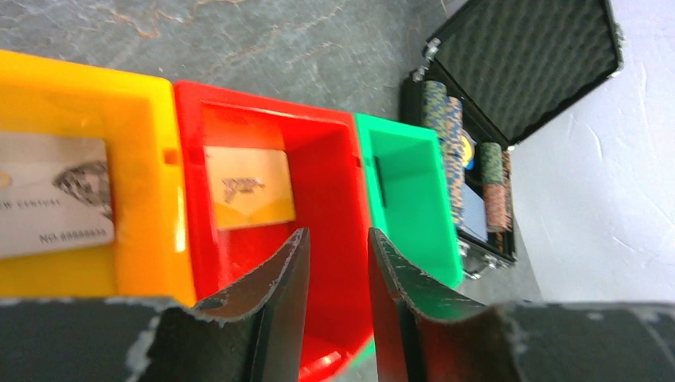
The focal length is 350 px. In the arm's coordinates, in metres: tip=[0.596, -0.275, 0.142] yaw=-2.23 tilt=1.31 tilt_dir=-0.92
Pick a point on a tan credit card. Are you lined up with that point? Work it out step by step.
Tan credit card: pixel (55, 183)
Going straight down, the gripper lands at: (219, 260)
Gap right in the picture ~ -0.093 m
Gap up in the picture ~ 0.025 m
Picture right, in the arm's axes = (cos(yaw), sin(yaw)) = (cos(-2.23), sin(-2.23)) = (-0.612, -0.790)
Picture up, in the arm's axes = (-sin(yaw), cos(yaw)) = (0.790, -0.612)
Move = gap right * picture right + gap up * picture up = -0.093 * (-0.612, -0.790) + 0.025 * (0.790, -0.612) = (0.077, 0.058) m
New position = tip + move = (0.596, -0.275) + (0.077, 0.058) = (0.673, -0.217) m
Length of the move = sqrt(0.077**2 + 0.058**2) = 0.096 m
Lined up (within 0.02 m)? 0.096 >= 0.02, so no
